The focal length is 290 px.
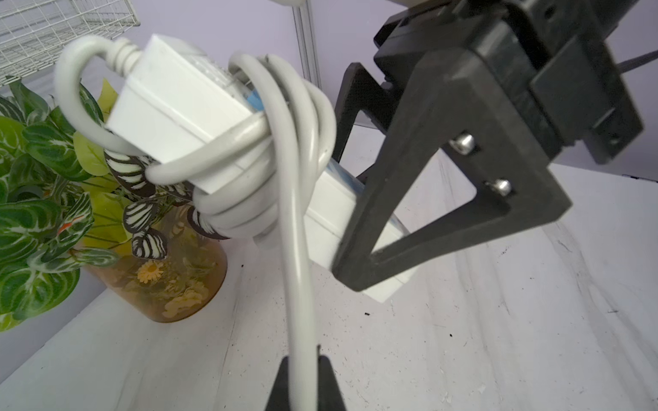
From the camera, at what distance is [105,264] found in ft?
0.70

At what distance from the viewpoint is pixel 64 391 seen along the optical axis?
1.133 ft

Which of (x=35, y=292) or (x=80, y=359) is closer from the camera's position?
(x=35, y=292)

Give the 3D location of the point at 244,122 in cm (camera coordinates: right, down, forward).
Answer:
(-2.6, -2.3, 8.4)

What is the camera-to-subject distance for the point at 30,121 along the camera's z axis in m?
0.20

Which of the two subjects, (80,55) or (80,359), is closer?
(80,55)

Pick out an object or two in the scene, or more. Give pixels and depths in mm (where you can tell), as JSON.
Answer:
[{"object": "plant", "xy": [3, 206], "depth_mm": 172}, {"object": "strip", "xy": [175, 117], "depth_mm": 84}, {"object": "cord", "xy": [295, 223]}]

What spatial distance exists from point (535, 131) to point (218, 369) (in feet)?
1.28

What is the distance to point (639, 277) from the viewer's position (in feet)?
1.23

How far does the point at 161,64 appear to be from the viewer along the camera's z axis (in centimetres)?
7.8

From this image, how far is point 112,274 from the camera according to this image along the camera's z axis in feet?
1.03

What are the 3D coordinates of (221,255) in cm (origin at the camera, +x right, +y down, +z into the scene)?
(-16.9, 7.2, 43.4)

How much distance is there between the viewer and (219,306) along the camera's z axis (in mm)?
408

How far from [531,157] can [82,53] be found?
0.459 feet

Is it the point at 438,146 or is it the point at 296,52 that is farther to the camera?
the point at 296,52

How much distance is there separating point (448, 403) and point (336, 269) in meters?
0.28

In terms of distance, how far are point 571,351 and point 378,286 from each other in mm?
331

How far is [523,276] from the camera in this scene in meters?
0.39
